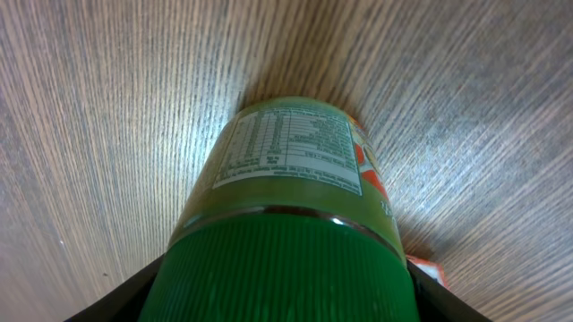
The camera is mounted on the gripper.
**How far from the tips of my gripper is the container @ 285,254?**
It's 0.043 meters.

